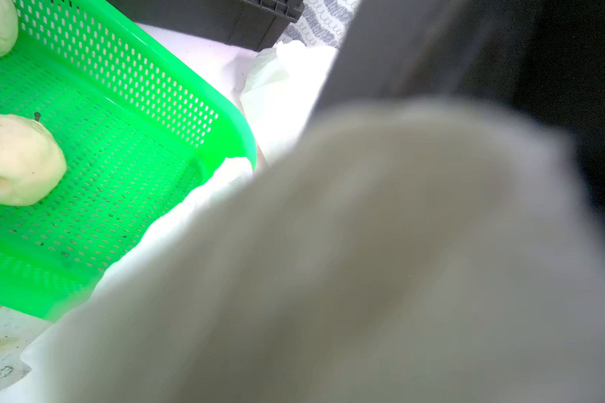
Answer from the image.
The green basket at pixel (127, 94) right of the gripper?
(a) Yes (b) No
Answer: (b) No
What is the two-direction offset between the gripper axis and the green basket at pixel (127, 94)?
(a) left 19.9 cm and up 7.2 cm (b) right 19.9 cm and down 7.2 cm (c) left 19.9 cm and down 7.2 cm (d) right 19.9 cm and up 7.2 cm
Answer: (a) left 19.9 cm and up 7.2 cm
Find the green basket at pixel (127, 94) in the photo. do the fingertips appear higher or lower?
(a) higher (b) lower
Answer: (b) lower
